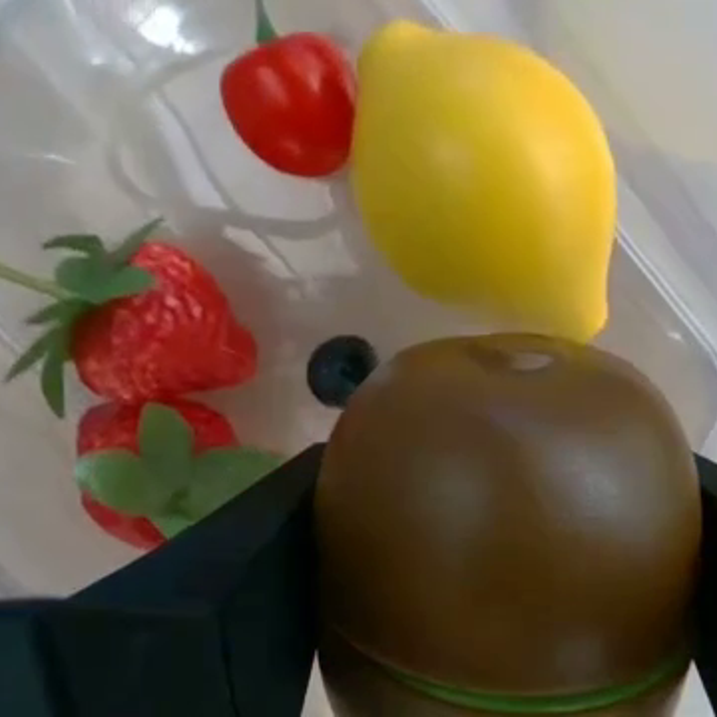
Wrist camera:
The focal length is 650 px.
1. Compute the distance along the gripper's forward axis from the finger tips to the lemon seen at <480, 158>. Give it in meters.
About 0.011 meters along the axis.
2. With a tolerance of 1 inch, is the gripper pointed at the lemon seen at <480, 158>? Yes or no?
No.
